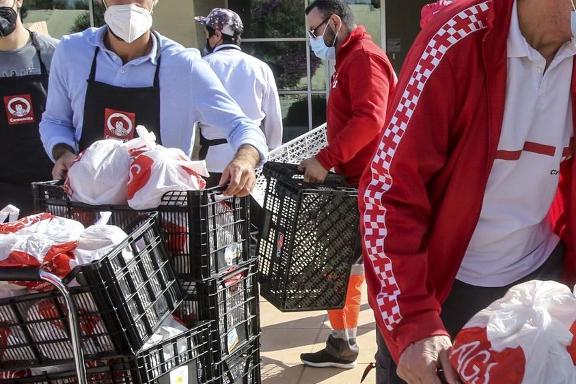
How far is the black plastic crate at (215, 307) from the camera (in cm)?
285.5
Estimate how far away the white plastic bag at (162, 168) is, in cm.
275.6
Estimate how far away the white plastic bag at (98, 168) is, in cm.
275.8
